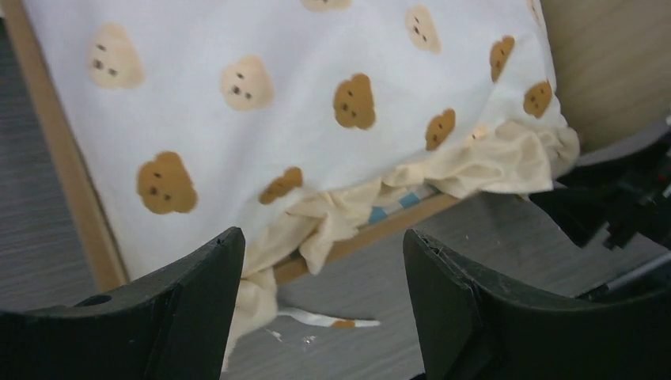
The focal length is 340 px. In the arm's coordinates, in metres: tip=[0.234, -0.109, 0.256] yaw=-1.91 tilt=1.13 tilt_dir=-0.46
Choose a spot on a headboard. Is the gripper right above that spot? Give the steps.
Headboard: pixel (608, 35)
Going straight down, the gripper lands at: (290, 251)
Error right in the picture ≈ 0.302 m
Error up in the picture ≈ 0.213 m
Picture right, in the arm's axes = (cos(yaw), sin(yaw)) = (cos(-1.91), sin(-1.91)) = (-0.333, -0.943)
Picture up, in the arm's axes = (-sin(yaw), cos(yaw)) = (0.943, -0.333)
Move = error right × picture right + error up × picture up = 0.302 × (-0.333, -0.943) + 0.213 × (0.943, -0.333) = (0.100, -0.356) m
Goal = tip + move = (0.234, -0.109) + (0.100, -0.356) = (0.334, -0.465) m
Length of the move = √(0.100² + (-0.356)²) = 0.370 m
Lined up (within 0.02 m)? 0.370 ≥ 0.02, so no
